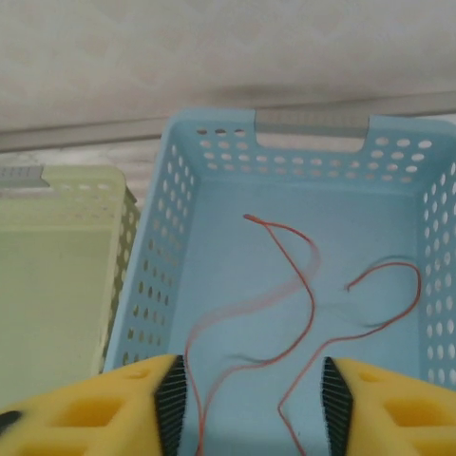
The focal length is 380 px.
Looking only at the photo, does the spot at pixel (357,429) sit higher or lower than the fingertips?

The spot at pixel (357,429) is lower in the photo.

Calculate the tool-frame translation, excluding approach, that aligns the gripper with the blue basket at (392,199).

The alignment correction needed for the blue basket at (392,199) in the tool frame is 117 mm right and 42 mm down.

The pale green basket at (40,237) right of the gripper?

Nope

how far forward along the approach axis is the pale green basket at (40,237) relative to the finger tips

231 mm or so.

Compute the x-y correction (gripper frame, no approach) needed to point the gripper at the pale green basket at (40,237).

The gripper should go 195 mm left and 80 mm down.

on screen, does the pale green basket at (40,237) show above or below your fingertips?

The pale green basket at (40,237) appears above the fingertips in the picture.

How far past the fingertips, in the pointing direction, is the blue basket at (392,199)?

231 mm more.

